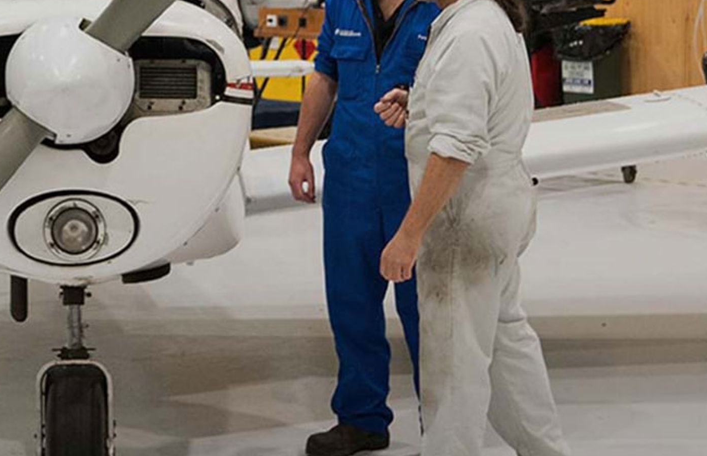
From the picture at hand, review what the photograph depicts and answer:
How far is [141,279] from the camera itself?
455cm

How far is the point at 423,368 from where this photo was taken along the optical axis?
13.5 ft

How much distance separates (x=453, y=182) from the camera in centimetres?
389

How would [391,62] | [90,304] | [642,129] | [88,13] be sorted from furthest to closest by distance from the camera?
[90,304]
[642,129]
[391,62]
[88,13]

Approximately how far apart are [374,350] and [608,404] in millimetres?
1008

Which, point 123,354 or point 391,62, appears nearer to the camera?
point 391,62

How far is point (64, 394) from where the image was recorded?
405 cm

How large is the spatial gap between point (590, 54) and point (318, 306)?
224 inches

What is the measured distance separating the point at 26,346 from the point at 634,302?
8.86ft

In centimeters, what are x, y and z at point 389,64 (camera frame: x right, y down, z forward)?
(11, -50, 466)

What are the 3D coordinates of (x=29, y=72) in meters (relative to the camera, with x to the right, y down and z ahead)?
(-0.78, -0.37, 3.64)

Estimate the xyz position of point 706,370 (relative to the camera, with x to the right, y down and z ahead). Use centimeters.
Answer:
(130, 52, 581)

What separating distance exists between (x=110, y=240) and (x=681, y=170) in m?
7.98

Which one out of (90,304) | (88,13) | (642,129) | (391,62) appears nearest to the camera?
(88,13)

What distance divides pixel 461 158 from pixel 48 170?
103 cm

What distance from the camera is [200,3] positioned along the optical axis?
4573 millimetres

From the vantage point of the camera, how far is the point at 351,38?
4.74 m

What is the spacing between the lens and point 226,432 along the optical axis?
4988mm

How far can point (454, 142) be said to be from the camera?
386cm

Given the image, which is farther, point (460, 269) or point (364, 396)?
point (364, 396)

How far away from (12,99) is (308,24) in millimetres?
8189

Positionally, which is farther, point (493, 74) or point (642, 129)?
point (642, 129)

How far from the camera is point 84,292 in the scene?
4275 mm
